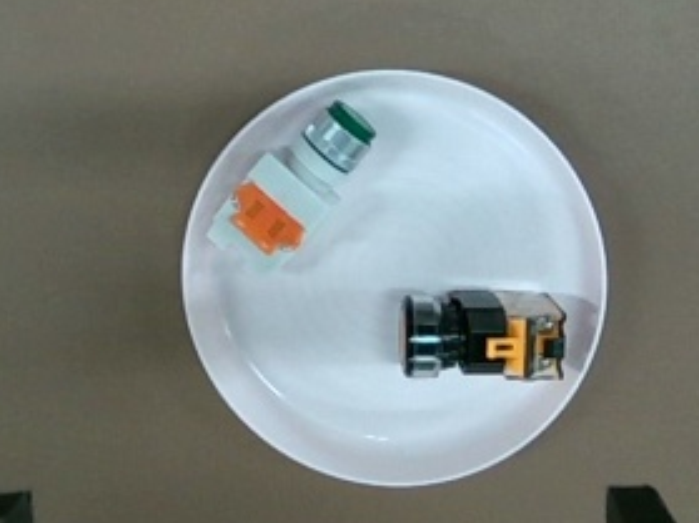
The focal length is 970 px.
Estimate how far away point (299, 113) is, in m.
0.420
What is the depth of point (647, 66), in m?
0.417
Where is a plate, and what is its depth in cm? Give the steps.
Location: (464, 198)
Edges: (244, 128), (541, 426)
Apparent size = √((541 − 244)² + (426 − 128)²) = 421 px
Physical size ≈ 18.4 cm
Distance from the camera = focal length × physical size ÷ apparent size = 970 × 18.4 ÷ 421 = 42.4 cm
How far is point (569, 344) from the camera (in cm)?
42.7
